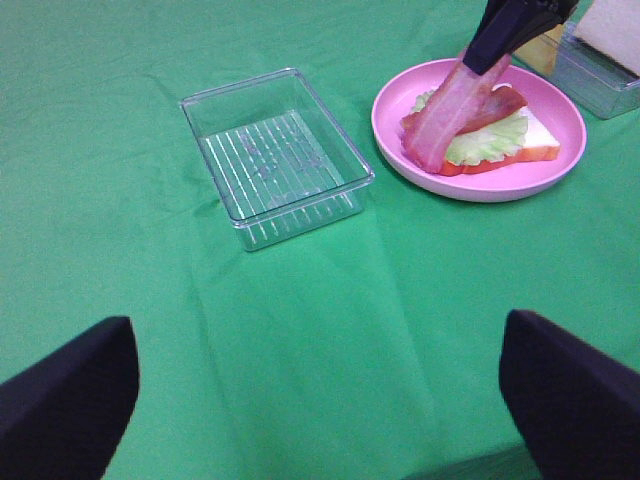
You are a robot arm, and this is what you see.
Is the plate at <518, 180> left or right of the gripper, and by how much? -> Estimate: 19.8 centimetres right.
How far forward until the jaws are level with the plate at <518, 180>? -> 35.6 centimetres.
